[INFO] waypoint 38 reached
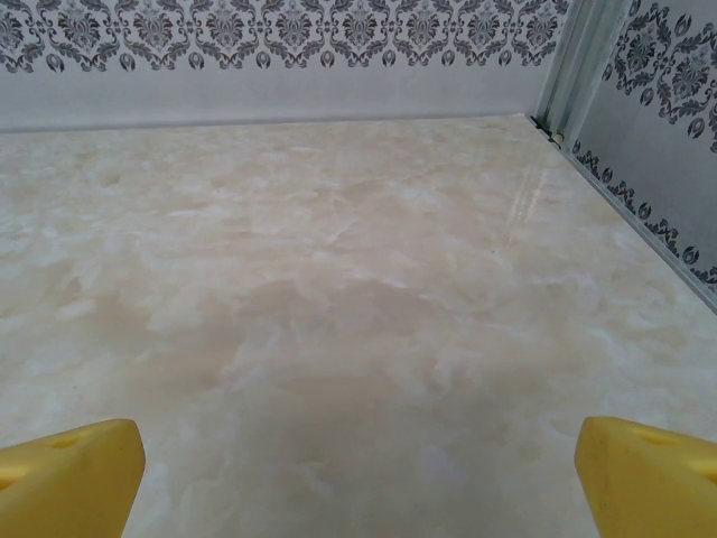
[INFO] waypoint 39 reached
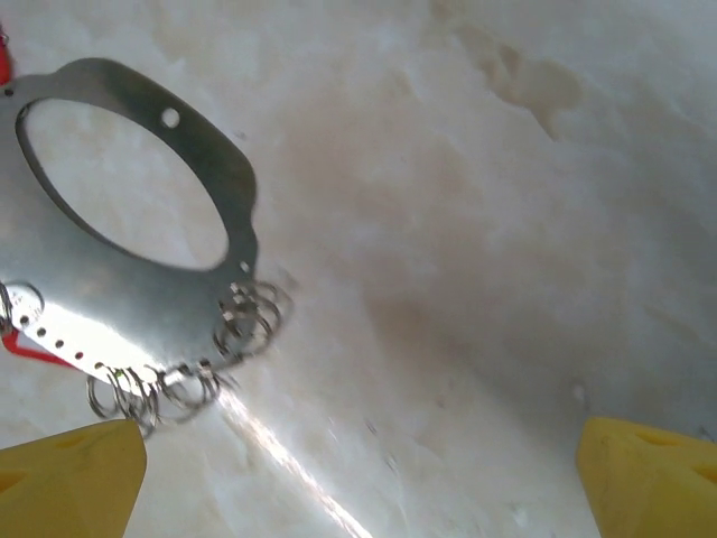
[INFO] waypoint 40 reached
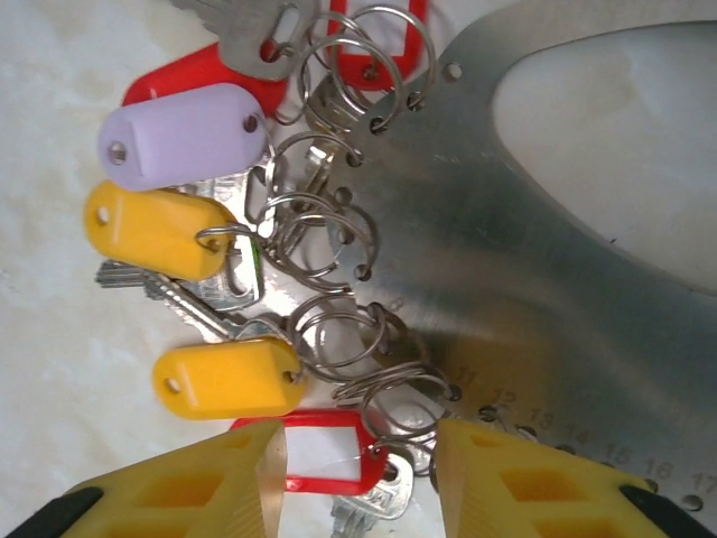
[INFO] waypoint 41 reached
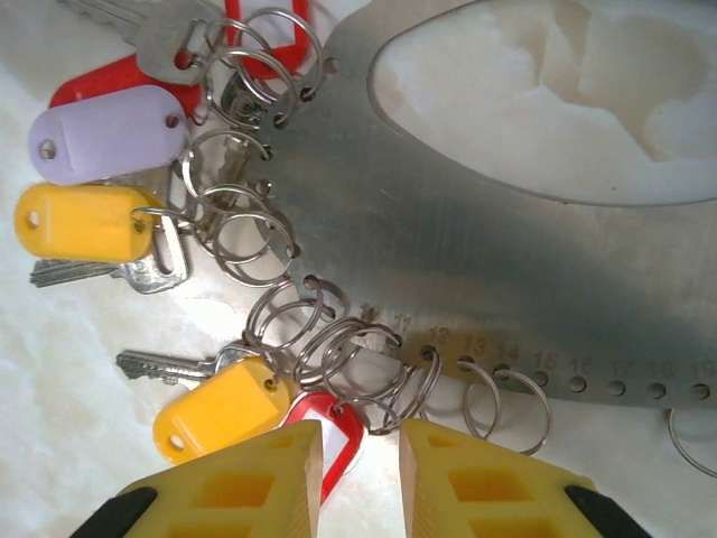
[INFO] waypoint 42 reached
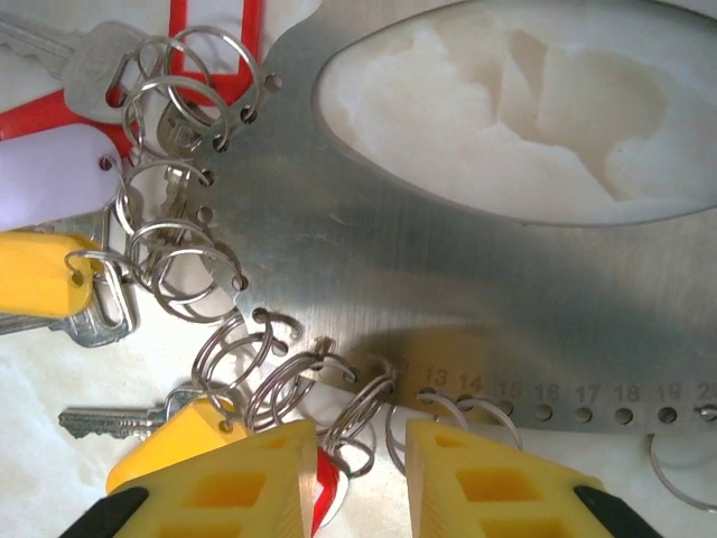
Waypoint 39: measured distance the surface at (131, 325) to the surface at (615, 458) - 183 millimeters.
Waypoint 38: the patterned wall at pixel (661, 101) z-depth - 367 millimeters.
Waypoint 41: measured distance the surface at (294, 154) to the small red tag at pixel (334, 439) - 80 millimeters.
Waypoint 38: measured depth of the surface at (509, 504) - 174 millimeters.
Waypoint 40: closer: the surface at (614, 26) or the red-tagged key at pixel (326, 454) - The surface at (614, 26).
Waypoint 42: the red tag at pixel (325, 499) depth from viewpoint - 115 millimeters.
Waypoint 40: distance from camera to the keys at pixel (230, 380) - 120 millimeters.
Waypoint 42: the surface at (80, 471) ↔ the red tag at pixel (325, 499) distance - 73 millimeters.
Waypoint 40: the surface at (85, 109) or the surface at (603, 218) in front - The surface at (603, 218).
